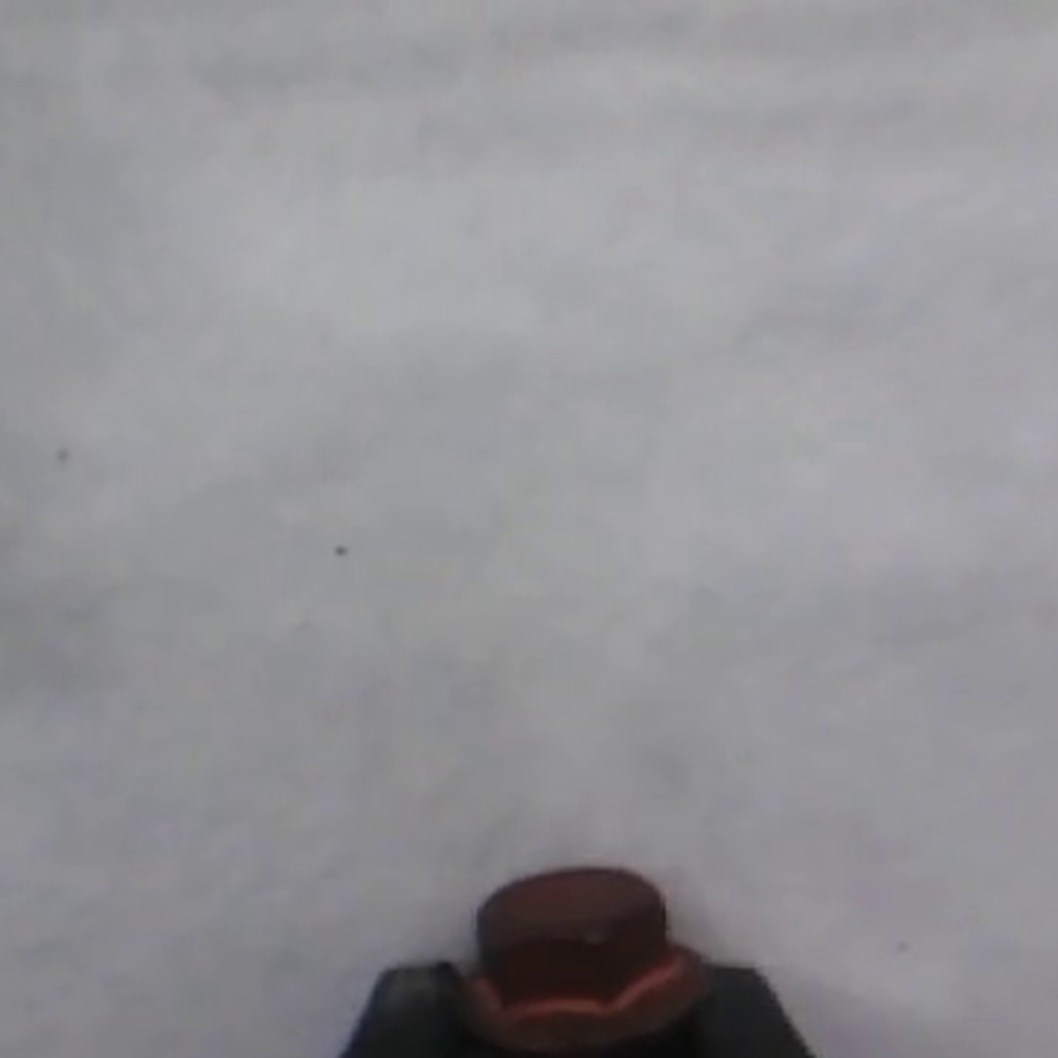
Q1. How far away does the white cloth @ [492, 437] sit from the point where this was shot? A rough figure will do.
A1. ~11 cm

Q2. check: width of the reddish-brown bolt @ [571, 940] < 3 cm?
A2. Yes

